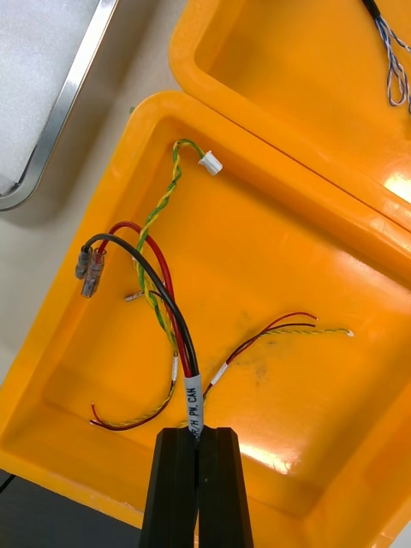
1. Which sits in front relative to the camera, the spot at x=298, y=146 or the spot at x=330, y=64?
the spot at x=298, y=146
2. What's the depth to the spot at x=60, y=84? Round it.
approx. 10 in
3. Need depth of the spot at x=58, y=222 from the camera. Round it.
approx. 11 in
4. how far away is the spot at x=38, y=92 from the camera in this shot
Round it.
approx. 10 in
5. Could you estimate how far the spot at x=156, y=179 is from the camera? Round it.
approx. 11 in
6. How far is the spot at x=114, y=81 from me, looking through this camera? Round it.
approx. 10 in
